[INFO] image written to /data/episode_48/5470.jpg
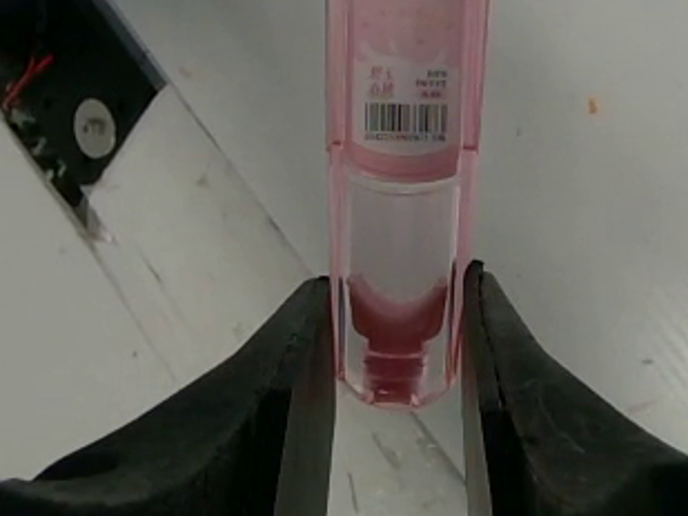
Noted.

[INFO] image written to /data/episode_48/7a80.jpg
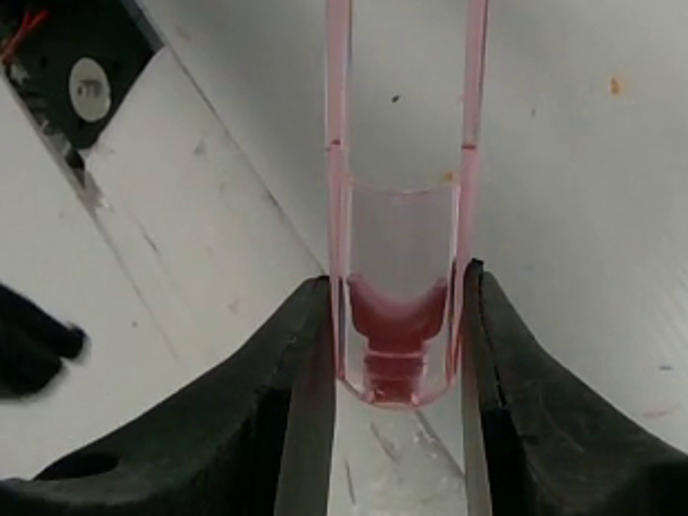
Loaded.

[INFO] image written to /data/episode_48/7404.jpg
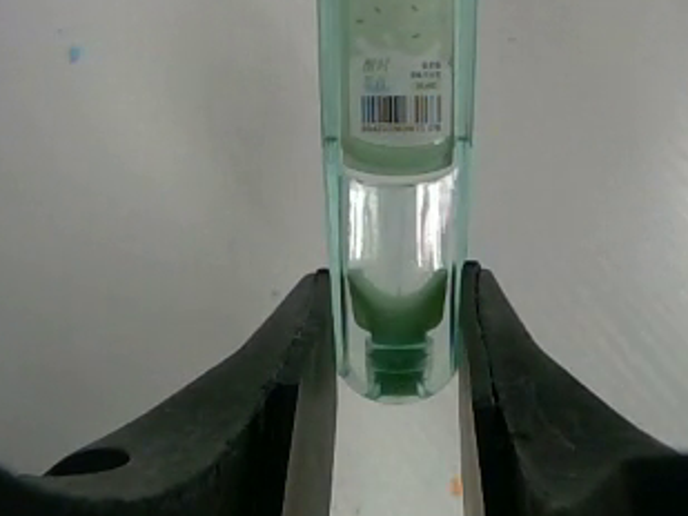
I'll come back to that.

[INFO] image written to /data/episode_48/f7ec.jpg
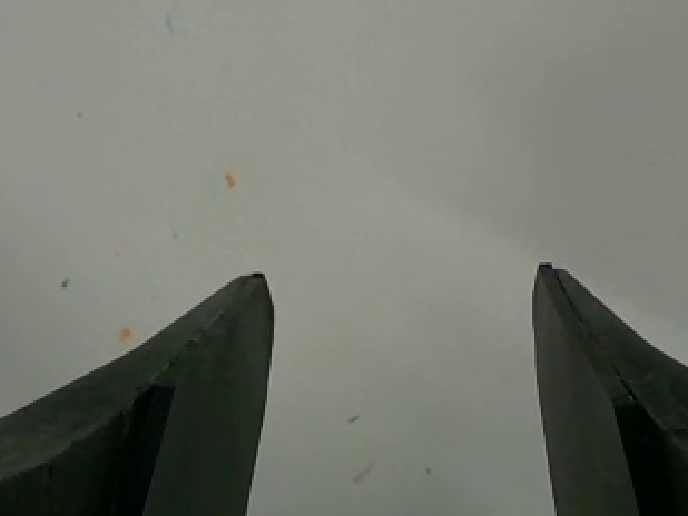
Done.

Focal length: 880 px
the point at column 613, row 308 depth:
9.4 inches
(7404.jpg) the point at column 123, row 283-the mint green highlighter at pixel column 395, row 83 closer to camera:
the mint green highlighter at pixel column 395, row 83
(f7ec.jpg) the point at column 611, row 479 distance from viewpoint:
3.3 inches
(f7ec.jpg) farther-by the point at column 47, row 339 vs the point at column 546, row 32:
4.0 inches
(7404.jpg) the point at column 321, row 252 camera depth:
10.7 inches
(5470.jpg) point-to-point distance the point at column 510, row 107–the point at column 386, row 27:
7.3 inches
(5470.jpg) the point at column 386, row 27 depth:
5.5 inches
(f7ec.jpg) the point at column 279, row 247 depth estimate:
11.6 inches
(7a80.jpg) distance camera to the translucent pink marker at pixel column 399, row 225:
5.8 inches
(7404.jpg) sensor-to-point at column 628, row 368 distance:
10.1 inches
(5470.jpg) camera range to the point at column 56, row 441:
20.9 inches
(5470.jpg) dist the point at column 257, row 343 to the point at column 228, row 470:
1.5 inches
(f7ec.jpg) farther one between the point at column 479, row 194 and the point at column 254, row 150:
the point at column 254, row 150
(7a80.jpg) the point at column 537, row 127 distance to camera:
11.2 inches
